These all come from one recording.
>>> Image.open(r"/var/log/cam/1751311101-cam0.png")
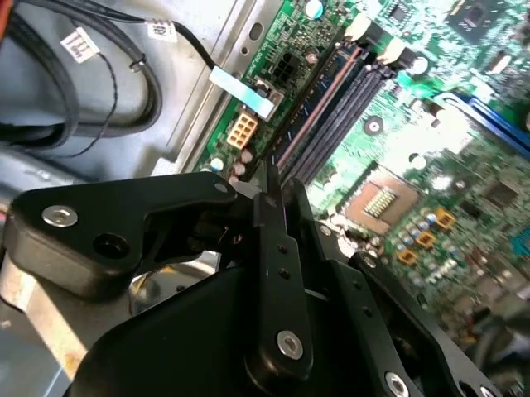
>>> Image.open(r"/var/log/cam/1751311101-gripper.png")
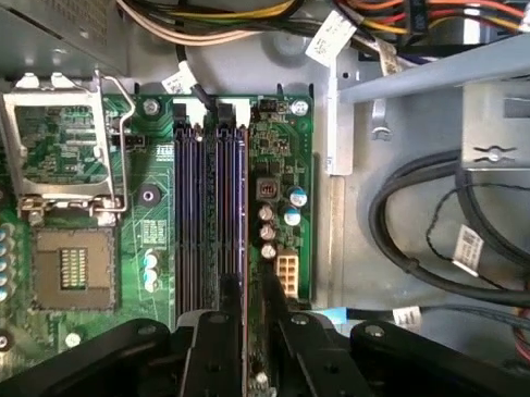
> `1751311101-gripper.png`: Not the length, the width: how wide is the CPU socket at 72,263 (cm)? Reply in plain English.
About 4.0 centimetres across.
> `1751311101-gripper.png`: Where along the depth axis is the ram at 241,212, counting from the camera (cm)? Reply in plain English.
20.2 centimetres from the camera.
